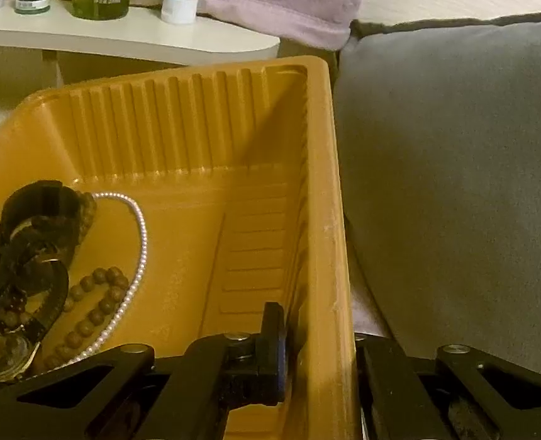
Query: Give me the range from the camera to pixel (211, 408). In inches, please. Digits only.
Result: 2.7
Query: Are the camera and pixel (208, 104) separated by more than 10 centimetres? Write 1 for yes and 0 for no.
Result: 1
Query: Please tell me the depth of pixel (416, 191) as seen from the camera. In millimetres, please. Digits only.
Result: 256
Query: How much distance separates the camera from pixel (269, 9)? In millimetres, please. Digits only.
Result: 356
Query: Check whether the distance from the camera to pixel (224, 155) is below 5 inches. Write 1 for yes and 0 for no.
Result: 0
